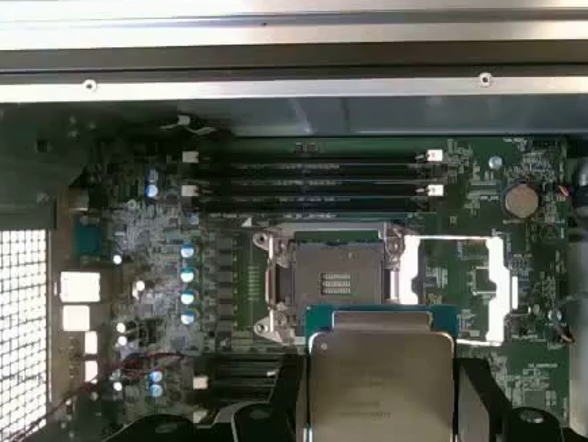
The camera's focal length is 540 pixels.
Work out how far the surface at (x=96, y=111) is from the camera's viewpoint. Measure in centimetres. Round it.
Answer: 27 centimetres
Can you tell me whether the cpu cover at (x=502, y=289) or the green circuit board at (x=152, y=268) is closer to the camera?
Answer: The cpu cover
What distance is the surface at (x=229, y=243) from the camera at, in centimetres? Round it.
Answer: 33 centimetres
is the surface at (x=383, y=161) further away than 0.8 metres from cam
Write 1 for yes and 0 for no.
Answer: 0
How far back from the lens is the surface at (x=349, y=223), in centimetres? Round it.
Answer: 33 centimetres
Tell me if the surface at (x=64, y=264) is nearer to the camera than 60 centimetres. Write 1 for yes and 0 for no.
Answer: 1
